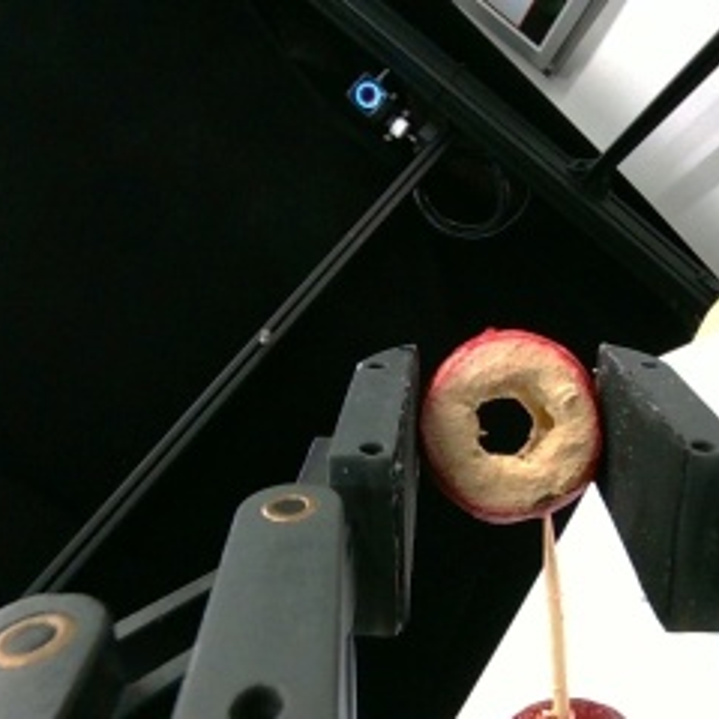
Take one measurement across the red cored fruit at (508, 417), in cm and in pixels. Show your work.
Real size: about 3.1 cm
Endpoints: (492, 330), (526, 516)
Size in the image = sqrt((526 - 492)^2 + (516 - 330)^2) = 189 px
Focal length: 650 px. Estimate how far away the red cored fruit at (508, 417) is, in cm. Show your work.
Depth = focal length * real size / size in the image = 650 * 3.1 / 189 = 10.7 cm
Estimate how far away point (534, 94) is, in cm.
151.0
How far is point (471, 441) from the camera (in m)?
0.108
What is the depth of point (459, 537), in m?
1.332
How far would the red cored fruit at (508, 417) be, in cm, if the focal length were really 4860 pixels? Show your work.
Depth = focal length * real size / size in the image = 4860 * 3.1 / 189 = 79.7 cm
